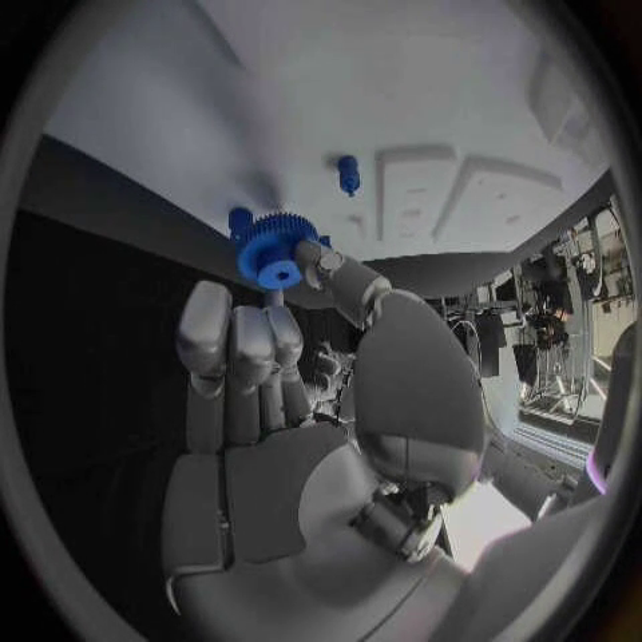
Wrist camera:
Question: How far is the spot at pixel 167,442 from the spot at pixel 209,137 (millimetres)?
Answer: 654

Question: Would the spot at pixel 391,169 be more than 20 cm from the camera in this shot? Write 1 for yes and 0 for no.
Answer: 0

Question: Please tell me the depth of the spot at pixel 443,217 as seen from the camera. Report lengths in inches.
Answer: 5.5

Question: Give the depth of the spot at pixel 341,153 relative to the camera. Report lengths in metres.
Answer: 0.096

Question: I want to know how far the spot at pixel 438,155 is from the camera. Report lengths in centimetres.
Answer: 8.1

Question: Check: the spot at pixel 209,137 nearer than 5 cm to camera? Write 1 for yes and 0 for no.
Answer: 0

